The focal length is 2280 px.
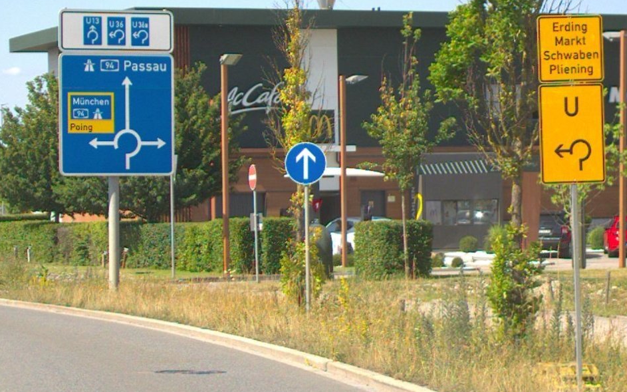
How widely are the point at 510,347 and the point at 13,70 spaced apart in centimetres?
2767

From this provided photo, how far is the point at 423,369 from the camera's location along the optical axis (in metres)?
22.1

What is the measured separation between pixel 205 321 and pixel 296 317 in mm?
4858

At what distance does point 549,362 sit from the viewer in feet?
71.2

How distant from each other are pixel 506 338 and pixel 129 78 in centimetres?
2740

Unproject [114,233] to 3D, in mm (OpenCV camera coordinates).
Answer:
(-6554, 1212, 74618)

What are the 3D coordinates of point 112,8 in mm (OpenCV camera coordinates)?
(-4311, -3970, 48757)

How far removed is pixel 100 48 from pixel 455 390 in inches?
1157

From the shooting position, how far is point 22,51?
48.5m

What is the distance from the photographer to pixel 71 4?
48.6 metres

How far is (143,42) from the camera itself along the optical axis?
160 ft

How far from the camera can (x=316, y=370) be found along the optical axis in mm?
24640

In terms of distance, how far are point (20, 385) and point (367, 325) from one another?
726 centimetres

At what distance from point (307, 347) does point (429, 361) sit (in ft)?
19.4

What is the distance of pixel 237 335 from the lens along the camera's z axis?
3183cm

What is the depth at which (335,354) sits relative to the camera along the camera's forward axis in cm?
2660

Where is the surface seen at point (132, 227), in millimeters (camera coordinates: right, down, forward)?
(-5759, 1014, 72343)

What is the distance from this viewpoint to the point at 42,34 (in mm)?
48234
